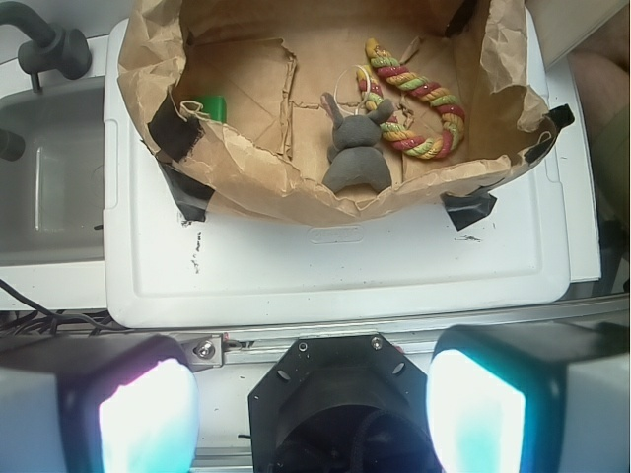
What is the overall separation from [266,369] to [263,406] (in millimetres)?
35

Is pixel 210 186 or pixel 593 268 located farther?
pixel 593 268

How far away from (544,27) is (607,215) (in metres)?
0.19

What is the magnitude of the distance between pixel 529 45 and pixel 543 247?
0.20 m

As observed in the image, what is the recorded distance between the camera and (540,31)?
11.15 inches

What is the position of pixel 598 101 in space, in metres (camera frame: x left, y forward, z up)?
(-0.298, 0.288, 0.140)

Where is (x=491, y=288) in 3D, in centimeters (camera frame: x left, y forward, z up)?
(-17.0, 28.2, -4.2)

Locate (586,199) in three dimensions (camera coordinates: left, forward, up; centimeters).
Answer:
(-27.1, 28.5, 4.0)

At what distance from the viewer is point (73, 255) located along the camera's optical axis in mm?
314

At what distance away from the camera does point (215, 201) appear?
217 mm

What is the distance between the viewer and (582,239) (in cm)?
28.3

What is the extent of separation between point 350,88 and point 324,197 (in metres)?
0.19

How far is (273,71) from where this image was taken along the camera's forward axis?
296 mm

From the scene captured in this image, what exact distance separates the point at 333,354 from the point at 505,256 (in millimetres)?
176

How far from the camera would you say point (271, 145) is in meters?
0.29

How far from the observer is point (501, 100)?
0.20 metres

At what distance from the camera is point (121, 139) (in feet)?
0.99

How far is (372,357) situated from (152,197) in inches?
9.47

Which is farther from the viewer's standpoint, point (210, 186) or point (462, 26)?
point (462, 26)

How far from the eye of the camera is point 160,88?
179 mm
